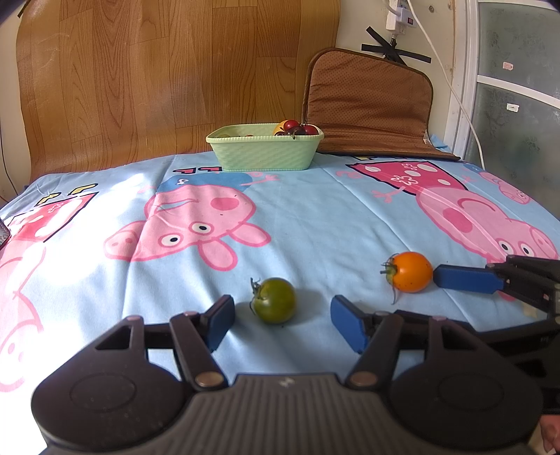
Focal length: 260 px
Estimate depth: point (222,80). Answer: About 45.2 centimetres.
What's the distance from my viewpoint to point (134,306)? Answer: About 15.4 centimetres.
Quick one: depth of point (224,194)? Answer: About 29.6 centimetres.
